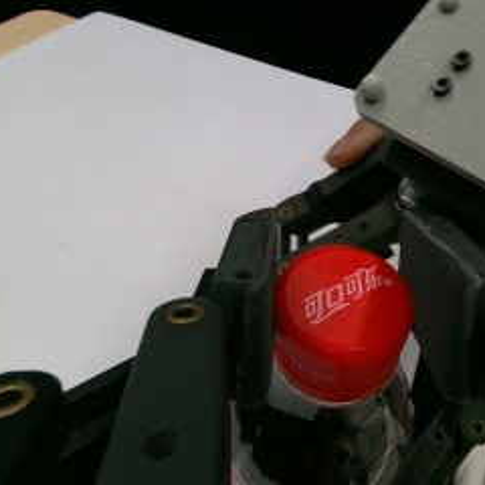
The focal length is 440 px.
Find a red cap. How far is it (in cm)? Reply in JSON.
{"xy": [342, 294], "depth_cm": 9.4}
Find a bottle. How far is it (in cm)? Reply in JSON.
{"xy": [342, 386], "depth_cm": 9.3}
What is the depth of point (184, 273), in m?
0.324
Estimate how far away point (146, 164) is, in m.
0.390
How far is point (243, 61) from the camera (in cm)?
52.5
